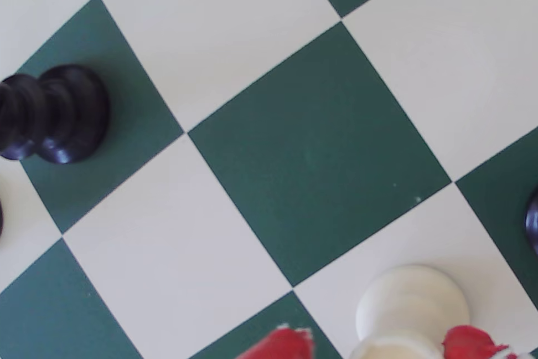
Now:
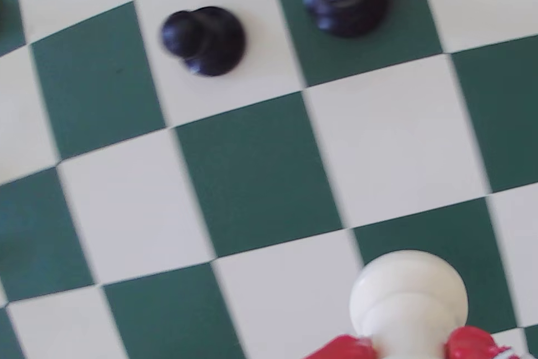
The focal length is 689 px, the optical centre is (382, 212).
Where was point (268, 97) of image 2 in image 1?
[37, 257]
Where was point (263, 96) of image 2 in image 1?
[32, 257]
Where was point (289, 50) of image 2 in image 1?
[37, 196]
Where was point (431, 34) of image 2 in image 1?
[167, 118]
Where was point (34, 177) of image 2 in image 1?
out of view
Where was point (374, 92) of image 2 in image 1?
[129, 209]
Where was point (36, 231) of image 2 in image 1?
out of view
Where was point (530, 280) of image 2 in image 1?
out of view
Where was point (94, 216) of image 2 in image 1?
out of view
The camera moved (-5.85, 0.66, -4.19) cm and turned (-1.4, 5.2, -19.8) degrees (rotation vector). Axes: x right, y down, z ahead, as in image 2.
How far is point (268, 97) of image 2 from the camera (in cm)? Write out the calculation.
Same point in image 1: (37, 257)
Lens distortion: too large to triangulate
Depth by eye ≈ 17.1 cm
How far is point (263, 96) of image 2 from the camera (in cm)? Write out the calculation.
Same point in image 1: (32, 257)
Lens distortion: too large to triangulate
Depth by eye ≈ 17.1 cm
